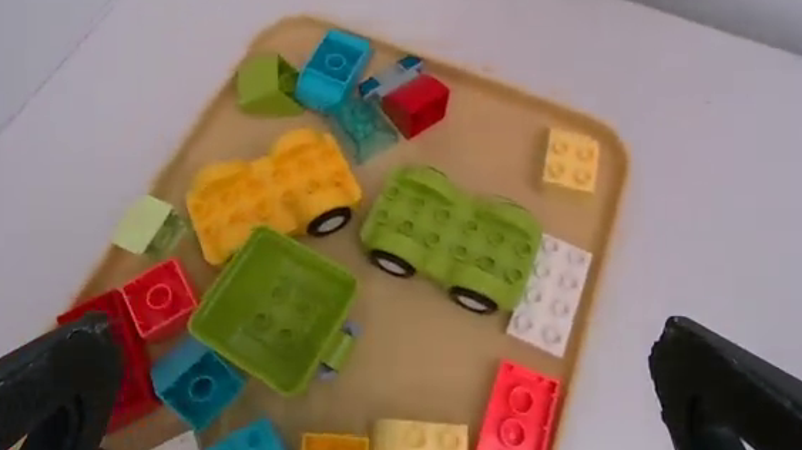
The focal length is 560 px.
1. If the hand keeps moving straight where it points, how far until the fingertips are level with the small red block located at (x=415, y=103)?
a) 162 mm
b) 63 mm
c) 101 mm
d) 260 mm
d
2. Where is the small red block located at (x=415, y=103) left-right relative to the gripper fingers, and how far?
a) left 21 mm
b) right 21 mm
b
3. what's the side-to-side gap from the fingers to the open green box located at (x=272, y=308)
a) left 59 mm
b) right 59 mm
a
4. How far is the open green box located at (x=272, y=308) in front of your fingers, counting only the gripper's forward direction?
a) 160 mm
b) 350 mm
a
